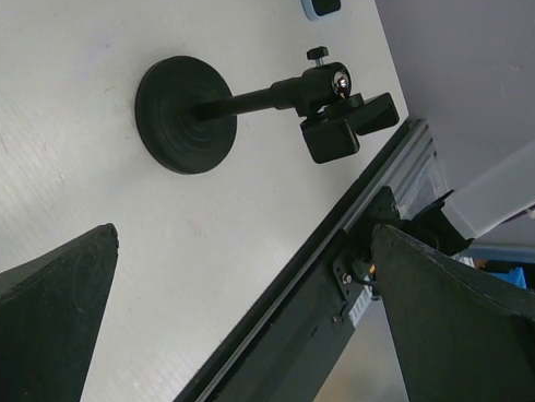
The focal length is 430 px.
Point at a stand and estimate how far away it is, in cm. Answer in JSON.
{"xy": [186, 115], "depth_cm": 39.4}
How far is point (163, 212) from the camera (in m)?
0.392
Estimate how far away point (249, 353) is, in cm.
46.2
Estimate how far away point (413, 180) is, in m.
0.763
